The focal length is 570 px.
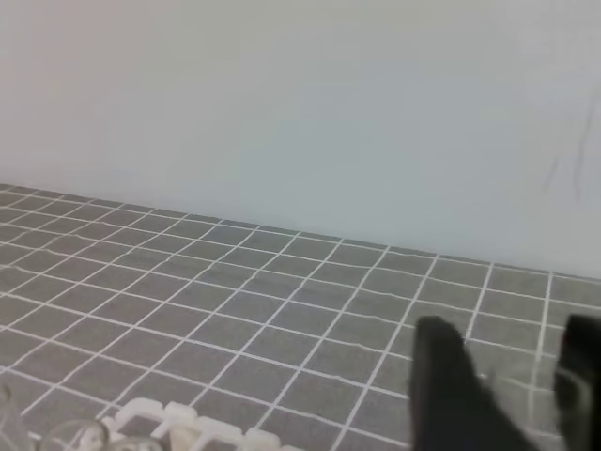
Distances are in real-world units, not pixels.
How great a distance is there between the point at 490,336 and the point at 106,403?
10.79 inches

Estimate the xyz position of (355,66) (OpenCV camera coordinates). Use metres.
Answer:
(0.058, -0.155, 0.508)

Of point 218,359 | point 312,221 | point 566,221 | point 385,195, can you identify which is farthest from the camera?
point 312,221

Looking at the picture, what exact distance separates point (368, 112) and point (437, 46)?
8.2cm

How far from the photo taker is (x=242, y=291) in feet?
1.638

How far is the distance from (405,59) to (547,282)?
0.228 meters

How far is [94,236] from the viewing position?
0.620m

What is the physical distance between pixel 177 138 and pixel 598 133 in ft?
1.347

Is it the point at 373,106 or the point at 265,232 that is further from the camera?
the point at 265,232

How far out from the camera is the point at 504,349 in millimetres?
411

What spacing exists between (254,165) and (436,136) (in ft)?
0.637

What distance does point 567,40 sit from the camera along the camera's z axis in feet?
1.408

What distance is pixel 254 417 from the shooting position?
0.354 metres

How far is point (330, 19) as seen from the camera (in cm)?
50.0

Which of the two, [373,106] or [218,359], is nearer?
[218,359]

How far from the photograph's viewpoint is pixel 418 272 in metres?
0.522

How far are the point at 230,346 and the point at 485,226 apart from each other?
0.259 meters

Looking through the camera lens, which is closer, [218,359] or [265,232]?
[218,359]

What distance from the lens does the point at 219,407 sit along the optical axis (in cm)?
36.3

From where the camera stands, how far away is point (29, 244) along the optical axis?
0.607 metres

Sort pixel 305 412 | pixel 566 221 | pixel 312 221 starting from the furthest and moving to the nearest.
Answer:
pixel 312 221, pixel 566 221, pixel 305 412

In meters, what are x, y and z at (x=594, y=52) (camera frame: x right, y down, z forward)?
(0.225, -0.139, 0.424)

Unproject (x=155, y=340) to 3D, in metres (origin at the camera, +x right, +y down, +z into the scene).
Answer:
(-0.102, 0.076, 0.434)
